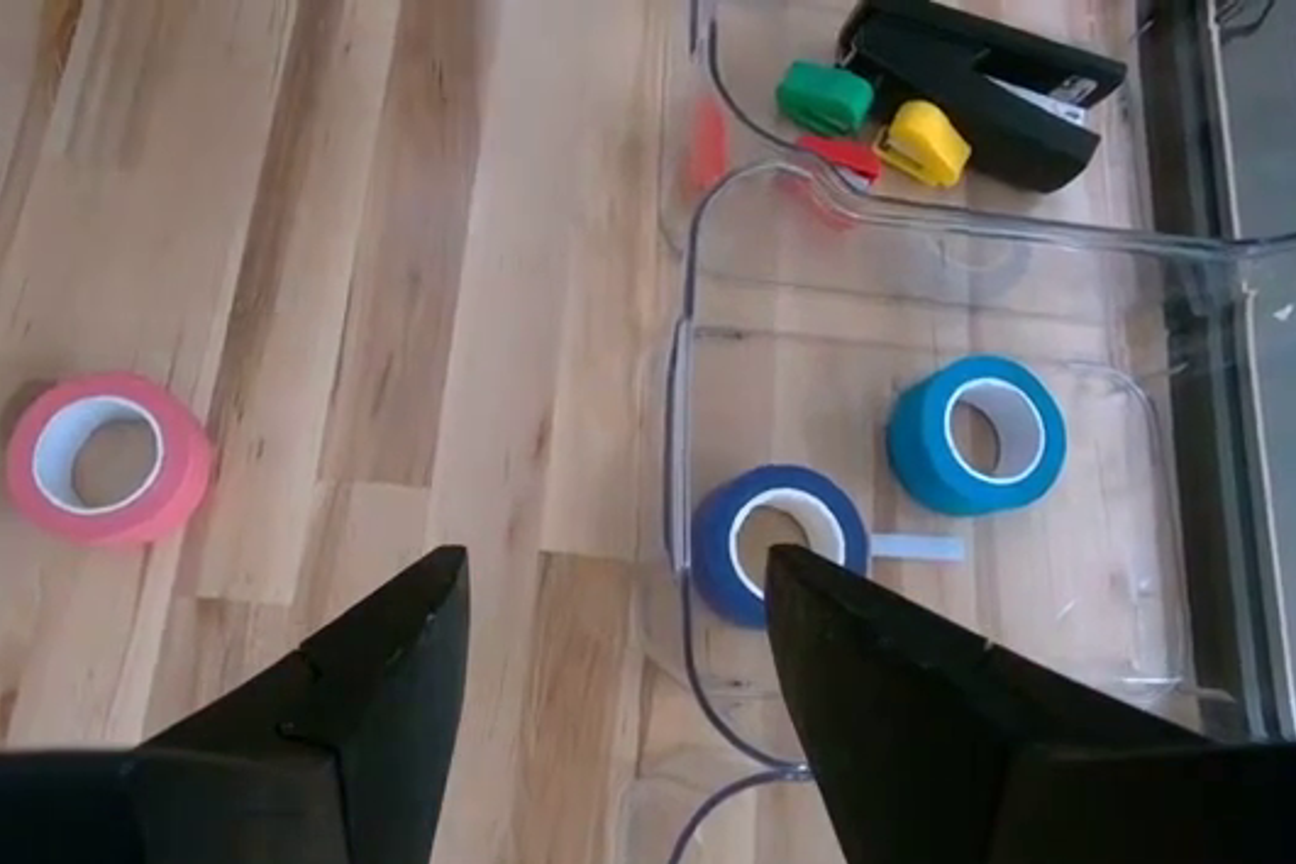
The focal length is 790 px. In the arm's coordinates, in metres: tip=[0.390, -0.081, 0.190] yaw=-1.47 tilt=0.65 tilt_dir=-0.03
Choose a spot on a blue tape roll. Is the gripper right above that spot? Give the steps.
Blue tape roll: pixel (987, 381)
Going straight down, the gripper lands at: (530, 637)
Gap right in the picture ≈ 0.179 m
Gap up in the picture ≈ 0.098 m
Picture right, in the arm's axes = (cos(yaw), sin(yaw)) = (cos(-1.47), sin(-1.47)) = (0.101, -0.995)
Picture up, in the arm's axes = (-sin(yaw), cos(yaw)) = (0.995, 0.101)
Move = gap right × picture right + gap up × picture up = 0.179 × (0.101, -0.995) + 0.098 × (0.995, 0.101) = (0.116, -0.168) m
Target = tip + move = (0.390, -0.081) + (0.116, -0.168) = (0.506, -0.249) m
Length of the move = √(0.116² + (-0.168)²) = 0.204 m
Lined up (within 0.02 m)? 0.204 ≥ 0.02, so no
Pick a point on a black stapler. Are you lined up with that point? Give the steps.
Black stapler: pixel (1009, 81)
Going straight down, the gripper lands at: (530, 637)
Gap right in the picture ≈ 0.214 m
Gap up in the picture ≈ 0.245 m
Picture right, in the arm's axes = (cos(yaw), sin(yaw)) = (cos(-1.47), sin(-1.47)) = (0.101, -0.995)
Picture up, in the arm's axes = (-sin(yaw), cos(yaw)) = (0.995, 0.101)
Move = gap right × picture right + gap up × picture up = 0.214 × (0.101, -0.995) + 0.245 × (0.995, 0.101) = (0.265, -0.188) m
Target = tip + move = (0.390, -0.081) + (0.265, -0.188) = (0.655, -0.269) m
Length of the move = √(0.265² + (-0.188)²) = 0.325 m
Lined up (within 0.02 m)? 0.325 ≥ 0.02, so no
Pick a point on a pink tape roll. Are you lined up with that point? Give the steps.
Pink tape roll: pixel (108, 399)
Going straight down, the gripper lands at: (530, 637)
Gap right in the picture ≈ -0.154 m
Gap up in the picture ≈ 0.079 m
Picture right, in the arm's axes = (cos(yaw), sin(yaw)) = (cos(-1.47), sin(-1.47)) = (0.101, -0.995)
Picture up, in the arm's axes = (-sin(yaw), cos(yaw)) = (0.995, 0.101)
Move = gap right × picture right + gap up × picture up = -0.154 × (0.101, -0.995) + 0.079 × (0.995, 0.101) = (0.063, 0.161) m
Target = tip + move = (0.390, -0.081) + (0.063, 0.161) = (0.453, 0.080) m
Length of the move = √(0.063² + 0.161²) = 0.173 m
Lined up (within 0.02 m)? 0.173 ≥ 0.02, so no
